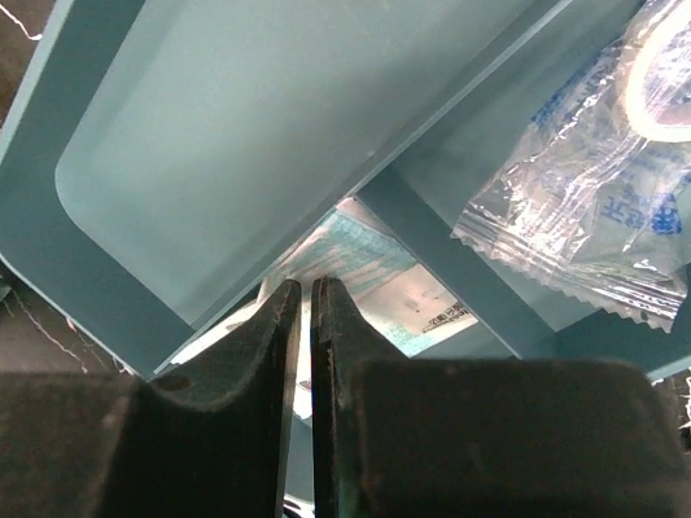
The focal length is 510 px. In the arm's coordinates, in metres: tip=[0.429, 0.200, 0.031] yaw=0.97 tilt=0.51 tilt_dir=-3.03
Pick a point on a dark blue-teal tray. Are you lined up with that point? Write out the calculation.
Dark blue-teal tray: at (257, 84)
Spot straight below the gripper: (315, 273)
Error right in the image ≈ -0.018 m
Error up in the image ≈ 0.054 m
Image right, in the arm's axes = (cos(yaw), sin(yaw)) = (cos(0.97), sin(0.97)) = (0.565, 0.825)
Image up, in the arm's axes = (-sin(yaw), cos(yaw)) = (-0.825, 0.565)
Move = error right · image right + error up · image up = -0.018 · (0.565, 0.825) + 0.054 · (-0.825, 0.565) = (-0.055, 0.016) m
Goal = tip + move = (0.429, 0.200) + (-0.055, 0.016) = (0.374, 0.216) m
Distance to move = √((-0.055)² + 0.016²) = 0.057 m
Lined up (within 0.02 m)? 0.057 ≥ 0.02, so no
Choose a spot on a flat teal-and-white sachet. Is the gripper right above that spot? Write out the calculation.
Flat teal-and-white sachet: at (398, 284)
Spot straight below the gripper: (315, 273)
Error right in the image ≈ 0.025 m
Error up in the image ≈ 0.002 m
Image right, in the arm's axes = (cos(yaw), sin(yaw)) = (cos(0.97), sin(0.97)) = (0.565, 0.825)
Image up, in the arm's axes = (-sin(yaw), cos(yaw)) = (-0.825, 0.565)
Move = error right · image right + error up · image up = 0.025 · (0.565, 0.825) + 0.002 · (-0.825, 0.565) = (0.012, 0.022) m
Goal = tip + move = (0.429, 0.200) + (0.012, 0.022) = (0.441, 0.222) m
Distance to move = √(0.012² + 0.022²) = 0.025 m
Lined up (within 0.02 m)? 0.025 ≥ 0.02, so no
